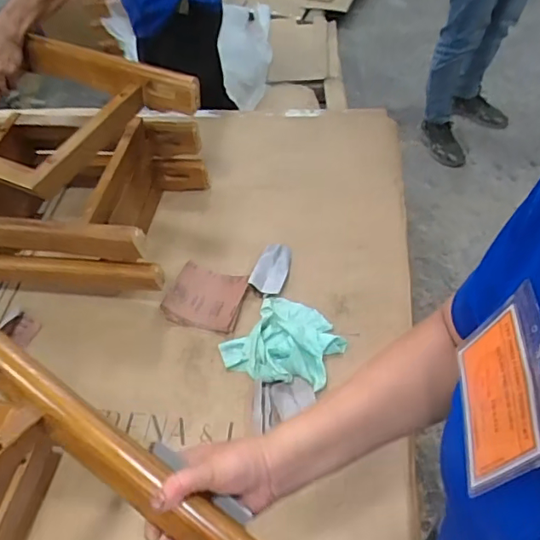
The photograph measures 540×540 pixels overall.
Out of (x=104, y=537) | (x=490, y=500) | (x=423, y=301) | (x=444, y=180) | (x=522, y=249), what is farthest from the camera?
(x=444, y=180)

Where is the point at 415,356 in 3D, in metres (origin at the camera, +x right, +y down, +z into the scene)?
(0.132, 0.079, 0.465)

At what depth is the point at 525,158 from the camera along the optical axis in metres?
1.982

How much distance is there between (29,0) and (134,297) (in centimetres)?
54.6

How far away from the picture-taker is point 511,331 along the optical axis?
11.80 inches

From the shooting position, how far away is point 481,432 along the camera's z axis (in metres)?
0.300

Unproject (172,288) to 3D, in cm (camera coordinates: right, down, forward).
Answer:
(-18.0, 3.4, 94.1)

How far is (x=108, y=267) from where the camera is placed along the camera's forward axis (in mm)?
868

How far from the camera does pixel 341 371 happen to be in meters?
0.835

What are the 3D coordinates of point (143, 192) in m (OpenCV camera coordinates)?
(-0.266, -0.164, 1.074)

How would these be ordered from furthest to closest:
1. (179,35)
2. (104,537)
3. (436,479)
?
1. (436,479)
2. (179,35)
3. (104,537)

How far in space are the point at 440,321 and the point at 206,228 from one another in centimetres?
66.0

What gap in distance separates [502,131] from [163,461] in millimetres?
1959

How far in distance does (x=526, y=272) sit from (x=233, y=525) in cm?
30.5

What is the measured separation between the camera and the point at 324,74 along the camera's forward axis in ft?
6.692

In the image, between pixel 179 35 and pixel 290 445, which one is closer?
pixel 290 445

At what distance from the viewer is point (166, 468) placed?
17.50 inches

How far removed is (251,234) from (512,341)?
29.52 inches

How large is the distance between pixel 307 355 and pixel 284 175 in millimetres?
500

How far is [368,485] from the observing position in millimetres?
710

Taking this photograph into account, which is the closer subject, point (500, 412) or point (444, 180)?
point (500, 412)

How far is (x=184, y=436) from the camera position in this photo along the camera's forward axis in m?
0.795

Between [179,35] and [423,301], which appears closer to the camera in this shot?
[179,35]
